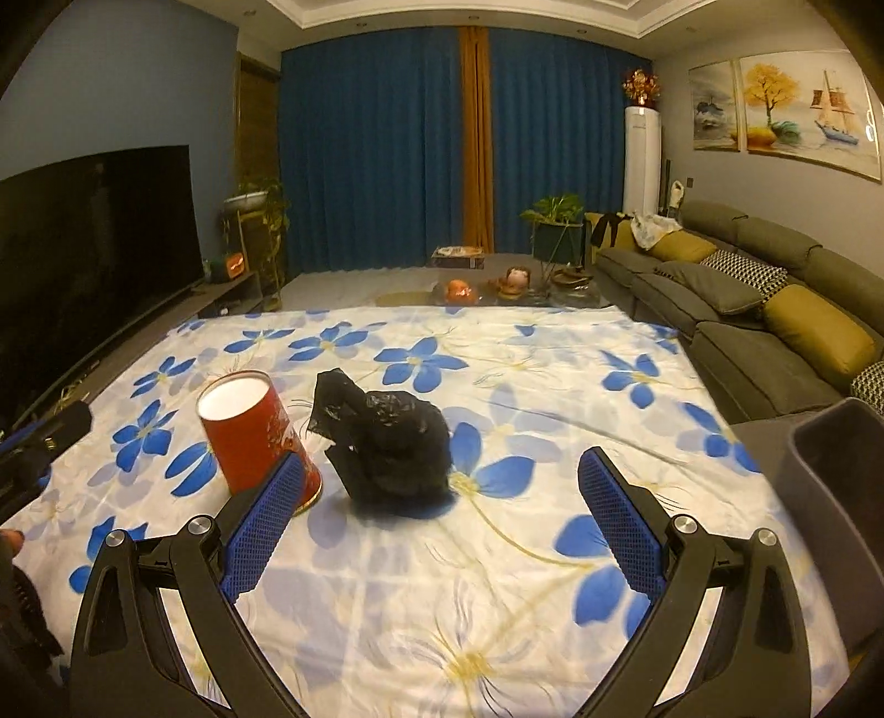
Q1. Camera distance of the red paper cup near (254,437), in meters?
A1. 0.17m or so.

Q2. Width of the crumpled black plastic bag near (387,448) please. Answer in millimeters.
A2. About 78mm, judging by the image.

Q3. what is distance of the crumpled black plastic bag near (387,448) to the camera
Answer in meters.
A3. About 0.19m.

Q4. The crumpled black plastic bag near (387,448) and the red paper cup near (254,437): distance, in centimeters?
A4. Around 8cm, point to point.

